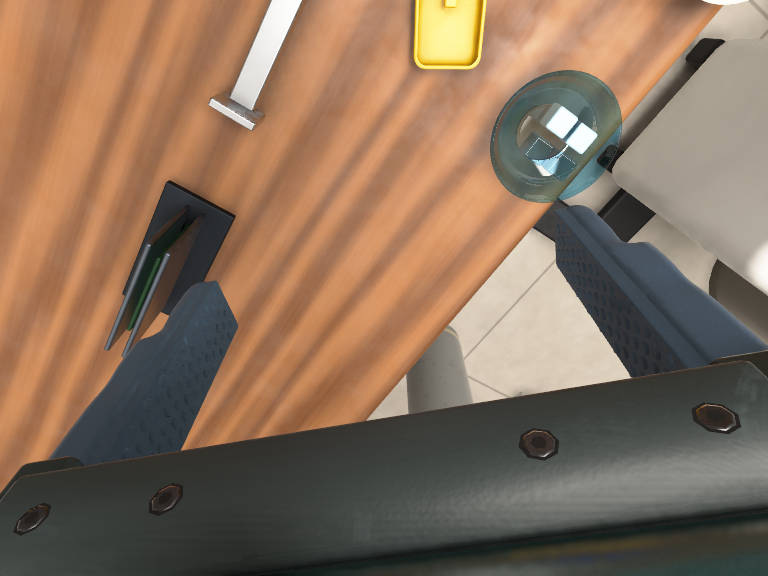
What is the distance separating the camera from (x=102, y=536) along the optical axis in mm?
60

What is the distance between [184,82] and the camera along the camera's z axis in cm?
39.9

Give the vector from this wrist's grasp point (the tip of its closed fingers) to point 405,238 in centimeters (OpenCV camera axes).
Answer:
(2.2, -4.6, 32.2)

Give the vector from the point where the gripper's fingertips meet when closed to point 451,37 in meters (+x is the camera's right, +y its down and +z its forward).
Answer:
(0.055, -0.201, 0.226)

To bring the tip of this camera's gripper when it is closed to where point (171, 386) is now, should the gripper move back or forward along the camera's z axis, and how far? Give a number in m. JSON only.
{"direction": "back", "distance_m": 0.034}

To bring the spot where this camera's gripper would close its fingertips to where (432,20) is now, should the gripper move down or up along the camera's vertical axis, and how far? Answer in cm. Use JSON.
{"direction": "up", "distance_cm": 21.1}

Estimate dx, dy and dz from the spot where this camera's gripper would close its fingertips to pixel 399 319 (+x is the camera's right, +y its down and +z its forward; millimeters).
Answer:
(18, 41, 375)

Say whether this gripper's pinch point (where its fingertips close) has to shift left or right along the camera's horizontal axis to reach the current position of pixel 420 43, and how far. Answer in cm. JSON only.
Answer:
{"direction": "right", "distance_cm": 3.0}

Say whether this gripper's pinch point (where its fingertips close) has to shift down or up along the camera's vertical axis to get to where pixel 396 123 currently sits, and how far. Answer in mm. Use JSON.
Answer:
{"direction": "up", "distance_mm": 144}

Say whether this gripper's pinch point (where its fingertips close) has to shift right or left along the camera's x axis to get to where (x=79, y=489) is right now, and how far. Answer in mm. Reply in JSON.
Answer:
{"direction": "left", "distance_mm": 45}

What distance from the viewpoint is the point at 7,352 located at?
0.553 m

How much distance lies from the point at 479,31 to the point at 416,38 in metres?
0.051

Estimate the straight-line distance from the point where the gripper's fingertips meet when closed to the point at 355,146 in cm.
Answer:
30.3

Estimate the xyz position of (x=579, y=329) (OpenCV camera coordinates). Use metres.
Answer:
(0.626, 0.133, 1.470)

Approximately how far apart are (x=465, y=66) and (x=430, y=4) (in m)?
0.054

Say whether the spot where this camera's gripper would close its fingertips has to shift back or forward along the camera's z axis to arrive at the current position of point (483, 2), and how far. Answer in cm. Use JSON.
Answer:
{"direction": "forward", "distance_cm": 20.4}

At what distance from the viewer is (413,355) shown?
1.819 feet

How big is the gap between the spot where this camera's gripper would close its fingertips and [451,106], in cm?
30.6

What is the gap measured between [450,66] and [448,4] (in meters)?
0.044

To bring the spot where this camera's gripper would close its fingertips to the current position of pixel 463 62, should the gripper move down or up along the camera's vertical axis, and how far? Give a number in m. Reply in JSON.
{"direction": "up", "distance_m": 0.185}
